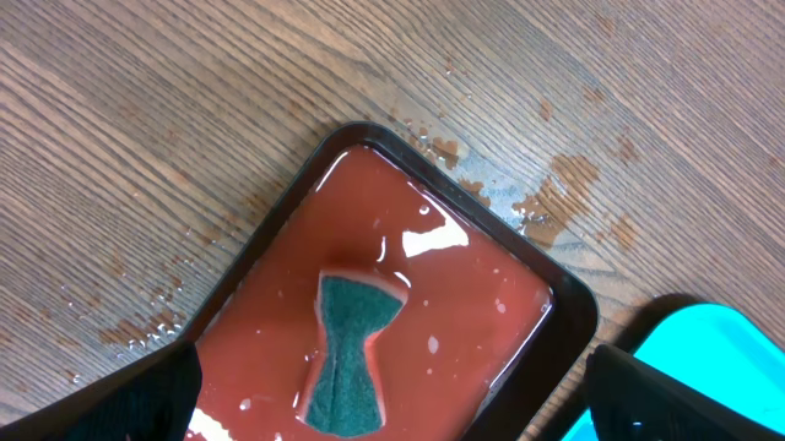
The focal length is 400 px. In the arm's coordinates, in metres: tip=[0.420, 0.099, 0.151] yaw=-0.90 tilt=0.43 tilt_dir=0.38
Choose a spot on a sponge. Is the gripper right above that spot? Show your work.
Sponge: pixel (361, 300)
Where the gripper would land: (359, 263)
Offset right in the image ≈ -0.001 m
Offset up in the image ≈ -0.017 m
Image right, in the arm's axes = (cos(yaw), sin(yaw)) = (cos(-0.90), sin(-0.90)) = (0.622, -0.783)
Image up, in the arm's axes = (-sin(yaw), cos(yaw)) = (0.783, 0.622)
Move = offset right · image right + offset up · image up = -0.001 · (0.622, -0.783) + (-0.017) · (0.783, 0.622) = (-0.014, -0.010) m
Goal = tip + move = (0.420, 0.099) + (-0.014, -0.010) = (0.406, 0.089) m
Length of the move = √((-0.014)² + (-0.010)²) = 0.017 m
Lined up (within 0.02 m)? 0.017 < 0.02, so yes
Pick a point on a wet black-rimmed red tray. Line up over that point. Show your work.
Wet black-rimmed red tray: pixel (537, 368)
Where the gripper would land: (359, 263)
Offset right in the image ≈ 0.114 m
Offset up in the image ≈ -0.067 m
Image right, in the arm's axes = (cos(yaw), sin(yaw)) = (cos(-0.90), sin(-0.90)) = (0.622, -0.783)
Image up, in the arm's axes = (-sin(yaw), cos(yaw)) = (0.783, 0.622)
Move = offset right · image right + offset up · image up = 0.114 · (0.622, -0.783) + (-0.067) · (0.783, 0.622) = (0.018, -0.131) m
Goal = tip + move = (0.420, 0.099) + (0.018, -0.131) = (0.438, -0.032) m
Length of the move = √(0.018² + (-0.131)²) = 0.132 m
Lined up before moving (within 0.02 m)? 0.132 ≥ 0.02, so no
